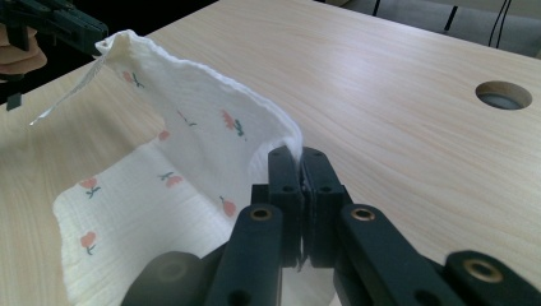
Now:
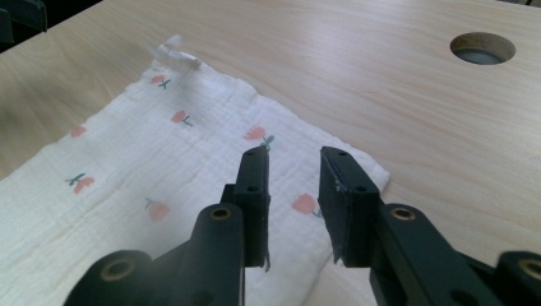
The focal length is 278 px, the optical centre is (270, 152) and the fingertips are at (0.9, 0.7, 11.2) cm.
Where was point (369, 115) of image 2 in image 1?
[404, 143]
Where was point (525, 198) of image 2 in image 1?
[531, 220]
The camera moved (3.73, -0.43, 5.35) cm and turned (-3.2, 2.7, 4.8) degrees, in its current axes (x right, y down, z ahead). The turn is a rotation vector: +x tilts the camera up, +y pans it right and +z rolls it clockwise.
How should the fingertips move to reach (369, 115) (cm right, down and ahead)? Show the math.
Same point in image 1: (404, 143)
Lens distortion: small
Corrected for the turn = (404, 143) rotated by (3.2, -2.7, -4.8) degrees = (387, 117)
Disparity in x = 387 - 369 = 18 px
Pixels from centre = 387 - 270 = 117 px
Depth = (focal length * move right - pixels from centre * move ahead) / disparity = (278 * 3.73 - 117 * 5.35) / 18 = (1036.94 - 625.95) / 18 = 410.99 / 18 = 22.8 cm
Right of the camera = (x - centre x) * depth / focal length = (369 - 270) * 22.8 / 278 = 8.1 cm
Down from the camera = (y - centre y) * depth / focal length = (115 - 152) * 22.8 / 278 = -3.0 cm
Offset = (right, down, depth) - fingertips = (8.1, -3.0, 22.8) - (0.9, 0.7, 11.2) = (7.2, -3.7, 11.6) cm
Would closing now pinch that exact spot? no
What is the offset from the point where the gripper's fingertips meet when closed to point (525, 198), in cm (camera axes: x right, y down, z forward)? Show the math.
Same point in image 1: (531, 220)
Lens distortion: small
Corrected for the turn = (531, 220) rotated by (3.2, -2.7, -4.8) degrees = (509, 181)
Disparity in y = 181 - 198 = -17 px
Pixels from centre = 181 - 152 = 29 px
Depth = (focal length * move down - pixels from centre * move ahead) / disparity = (278 * (-0.43) - 29 * 5.35) / (-17) = (-119.54 - 155.15) / (-17) = -274.69 / (-17) = 16.2 cm
Right of the camera = (x - centre x) * depth / focal length = (525 - 270) * 16.2 / 278 = 14.9 cm
Down from the camera = (y - centre y) * depth / focal length = (198 - 152) * 16.2 / 278 = 2.7 cm
Offset = (right, down, depth) - fingertips = (14.9, 2.7, 16.2) - (0.9, 0.7, 11.2) = (14.0, 2.0, 5.0) cm
Would closing now pinch that exact spot? no
